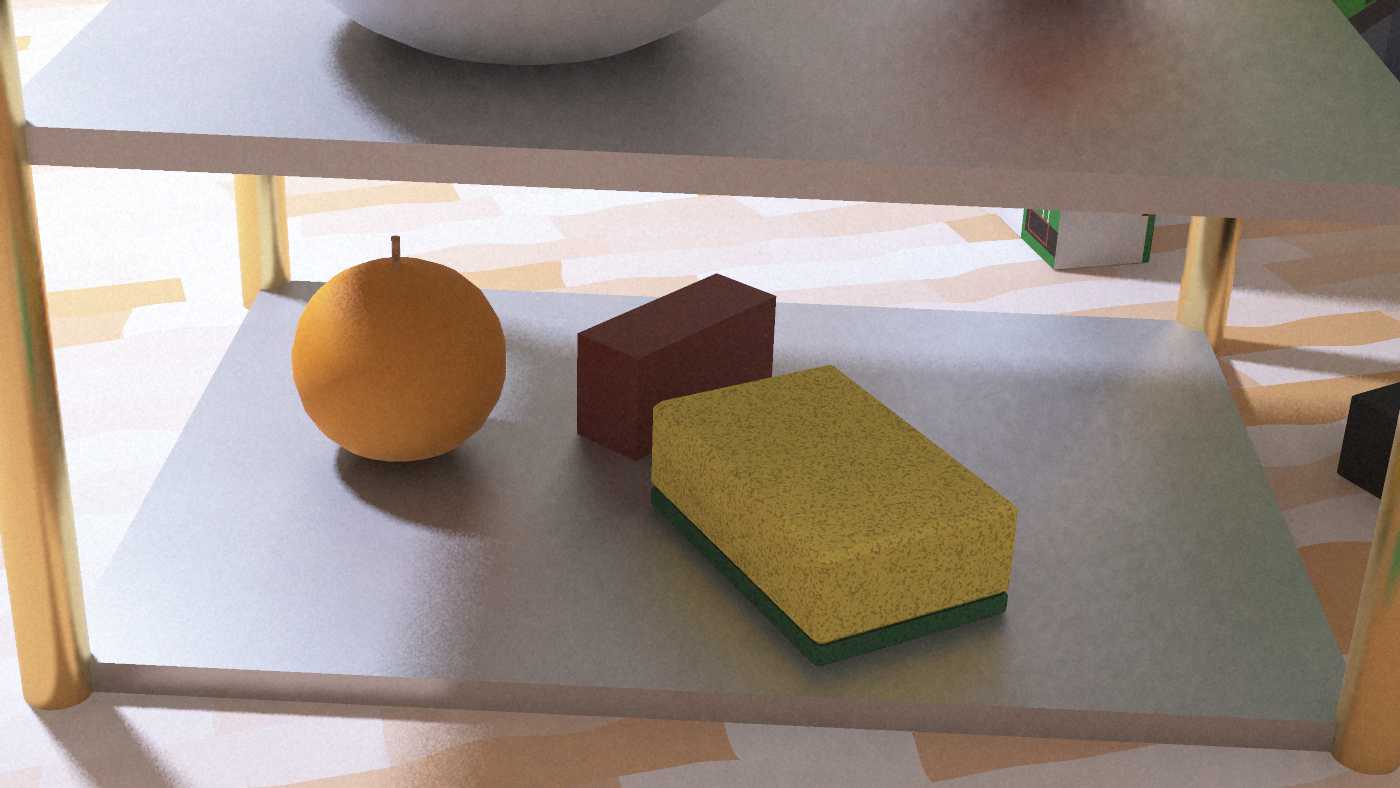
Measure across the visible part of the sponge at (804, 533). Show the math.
Actual size ≈ 6.8 cm
Edge pixels: (744, 595), (910, 426)
Size in pixels = √((910 - 744)² + (595 - 426)²) = 237 px
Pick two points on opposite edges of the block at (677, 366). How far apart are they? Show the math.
Actual size ≈ 7.0 cm
Edge pixels: (577, 410), (774, 324)
Size in pixels = √((774 - 577)² + (410 - 324)²) = 215 px
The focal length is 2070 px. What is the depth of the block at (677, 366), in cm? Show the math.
Depth = focal length · actual size / size in pixels = 2070 · 7.0 / 215 = 67.4 cm
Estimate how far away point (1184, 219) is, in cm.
83.7
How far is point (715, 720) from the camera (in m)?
0.52
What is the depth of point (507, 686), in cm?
52.0
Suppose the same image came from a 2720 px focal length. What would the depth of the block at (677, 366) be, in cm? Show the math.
Depth = focal length · actual size / size in pixels = 2720 · 7.0 / 215 = 88.6 cm
